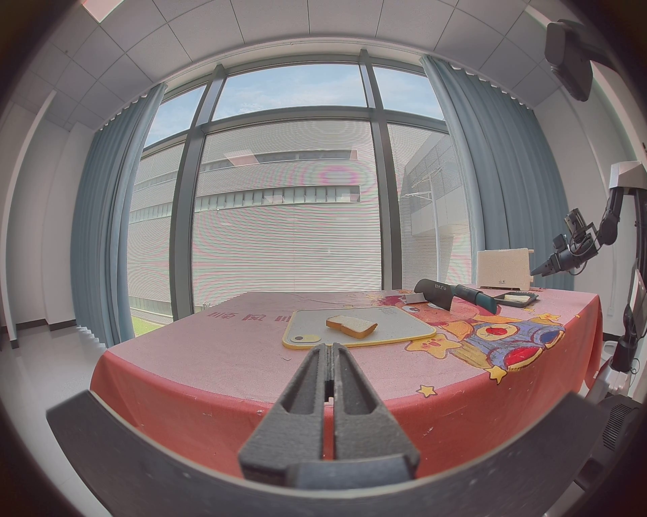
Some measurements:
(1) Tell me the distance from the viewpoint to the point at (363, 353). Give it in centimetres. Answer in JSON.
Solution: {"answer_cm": 22.2}
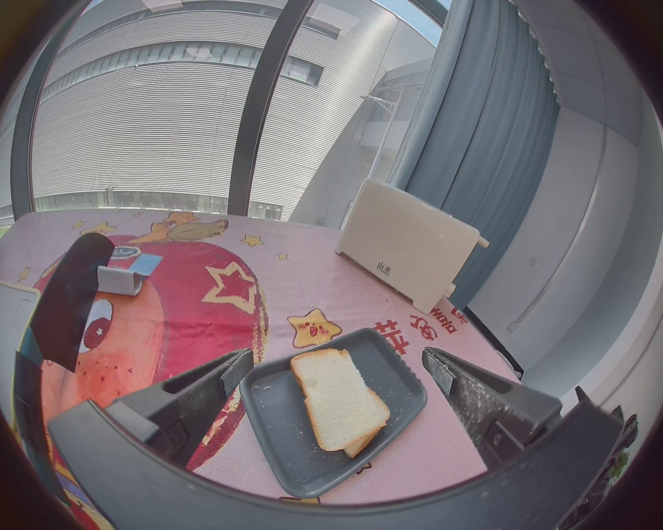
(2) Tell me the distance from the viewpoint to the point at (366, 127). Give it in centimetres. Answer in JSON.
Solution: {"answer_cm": 63.2}
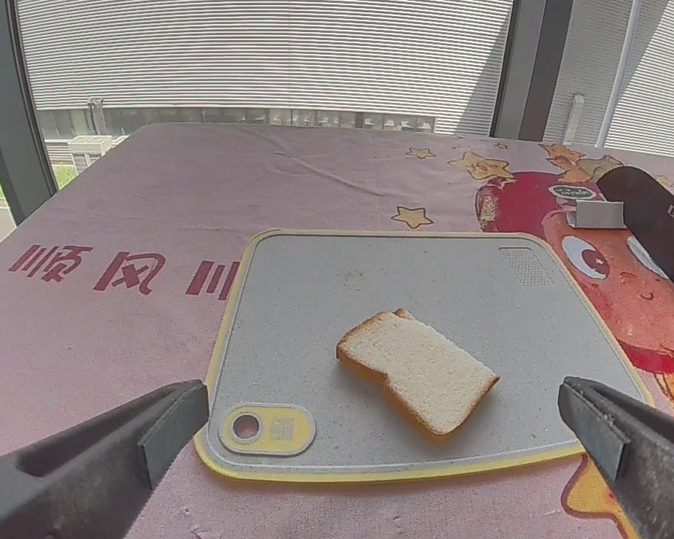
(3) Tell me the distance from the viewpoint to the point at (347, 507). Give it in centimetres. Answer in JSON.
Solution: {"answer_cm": 16.6}
